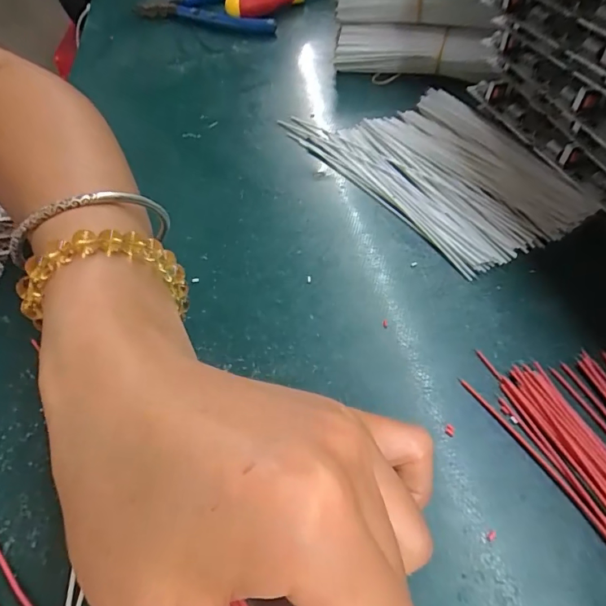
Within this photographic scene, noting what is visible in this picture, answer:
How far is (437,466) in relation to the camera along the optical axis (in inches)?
6.56

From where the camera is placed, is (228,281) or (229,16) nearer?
(228,281)

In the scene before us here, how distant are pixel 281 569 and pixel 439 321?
0.145 metres

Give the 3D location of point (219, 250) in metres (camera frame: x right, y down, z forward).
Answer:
(-0.045, -0.028, 0.238)

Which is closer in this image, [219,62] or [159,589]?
[159,589]

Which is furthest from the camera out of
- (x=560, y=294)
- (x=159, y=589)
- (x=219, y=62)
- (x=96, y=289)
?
(x=219, y=62)

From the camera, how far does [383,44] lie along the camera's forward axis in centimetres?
31.9

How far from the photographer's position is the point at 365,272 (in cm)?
22.3

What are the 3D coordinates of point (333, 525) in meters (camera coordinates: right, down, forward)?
(0.006, 0.043, 0.085)

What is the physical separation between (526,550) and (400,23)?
1.075 feet

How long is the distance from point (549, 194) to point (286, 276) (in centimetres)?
14.9

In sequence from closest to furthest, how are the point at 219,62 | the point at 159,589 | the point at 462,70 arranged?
the point at 159,589 < the point at 462,70 < the point at 219,62

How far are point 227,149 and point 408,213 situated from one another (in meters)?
0.131

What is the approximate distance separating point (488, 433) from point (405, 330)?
2.18 inches

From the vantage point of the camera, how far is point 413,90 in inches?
11.93

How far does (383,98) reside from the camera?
311mm

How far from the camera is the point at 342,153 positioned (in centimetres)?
28.2

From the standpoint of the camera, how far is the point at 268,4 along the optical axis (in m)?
0.367

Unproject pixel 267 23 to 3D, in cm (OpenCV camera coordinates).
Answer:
(-3.1, -24.0, 37.7)

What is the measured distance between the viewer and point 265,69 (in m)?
0.355

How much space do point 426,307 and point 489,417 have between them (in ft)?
0.189

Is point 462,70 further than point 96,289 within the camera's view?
Yes

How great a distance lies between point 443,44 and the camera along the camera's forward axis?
29.7cm
